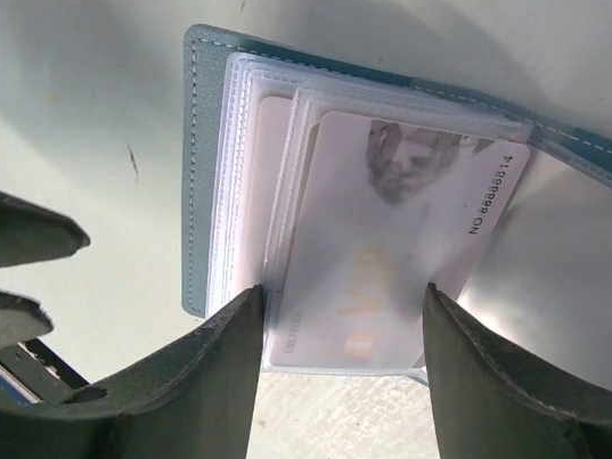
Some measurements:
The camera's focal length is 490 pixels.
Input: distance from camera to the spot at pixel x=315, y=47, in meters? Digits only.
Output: 0.142
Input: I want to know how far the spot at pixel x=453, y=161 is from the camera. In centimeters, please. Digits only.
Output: 12.0
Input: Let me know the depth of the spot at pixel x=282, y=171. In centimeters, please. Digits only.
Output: 12.6
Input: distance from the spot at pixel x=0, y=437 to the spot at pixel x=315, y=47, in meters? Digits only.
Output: 0.125
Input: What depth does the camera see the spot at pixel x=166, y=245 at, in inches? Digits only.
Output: 8.3
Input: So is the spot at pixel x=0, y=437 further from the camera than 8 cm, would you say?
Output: no
